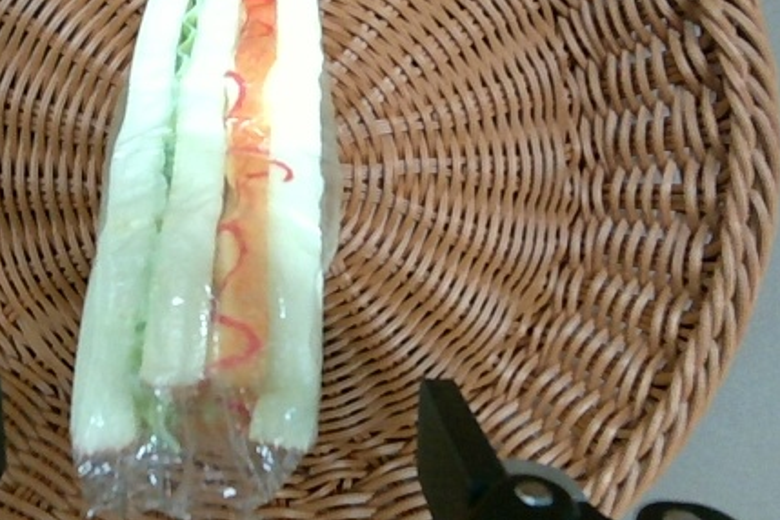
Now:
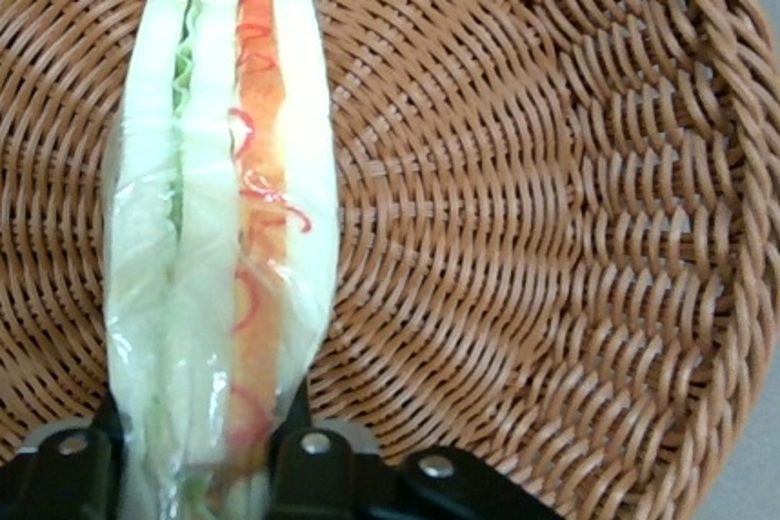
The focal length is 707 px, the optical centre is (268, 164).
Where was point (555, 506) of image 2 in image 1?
[554, 445]
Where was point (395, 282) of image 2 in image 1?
[401, 235]
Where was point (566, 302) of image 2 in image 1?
[565, 255]
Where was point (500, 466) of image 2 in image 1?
[502, 410]
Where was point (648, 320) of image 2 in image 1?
[641, 269]
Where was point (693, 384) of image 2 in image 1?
[682, 326]
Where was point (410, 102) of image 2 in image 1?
[414, 64]
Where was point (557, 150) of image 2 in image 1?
[555, 109]
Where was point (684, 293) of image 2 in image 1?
[675, 242]
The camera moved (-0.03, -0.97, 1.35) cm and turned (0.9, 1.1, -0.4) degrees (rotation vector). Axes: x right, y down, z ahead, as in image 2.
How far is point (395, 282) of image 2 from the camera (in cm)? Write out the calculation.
Match in image 1: (401, 235)
Lens distortion: small
Corrected for the turn = (401, 235) rotated by (-0.9, -1.1, 0.4) degrees = (387, 247)
Shift in y = 247 - 282 = -35 px
Pixels from centre = 247 - 164 = 83 px
Depth = (focal length × move down - pixels from centre × move ahead) / shift = (707 × (-0.97) - 83 × 1.35) / (-35) = (-685.79 - 112.05) / (-35) = -797.84 / (-35) = 22.8 cm
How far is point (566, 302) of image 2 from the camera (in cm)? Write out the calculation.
Match in image 1: (565, 255)
Lens distortion: small
Corrected for the turn = (565, 255) rotated by (-0.9, -1.1, 0.4) degrees = (549, 268)
Shift in y = 268 - 302 = -34 px
Pixels from centre = 268 - 164 = 104 px
Depth = (focal length × move down - pixels from centre × move ahead) / shift = (707 × (-0.97) - 104 × 1.35) / (-34) = (-685.79 - 140.4) / (-34) = -826.19 / (-34) = 24.3 cm
